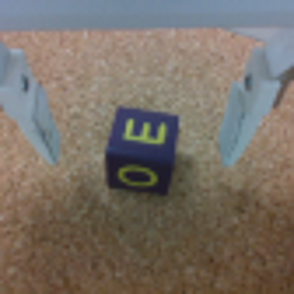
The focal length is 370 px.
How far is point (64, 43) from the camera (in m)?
0.290
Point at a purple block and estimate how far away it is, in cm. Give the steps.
Location: (141, 148)
Edges: (135, 186), (146, 114)
Apparent size = √((146 − 135)² + (186 − 114)²) = 73 px
Actual size ≈ 4.1 cm
Distance = focal length × actual size / apparent size = 370 × 4.1 / 73 = 20.8 cm
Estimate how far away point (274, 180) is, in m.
0.227
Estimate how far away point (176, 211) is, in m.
0.208
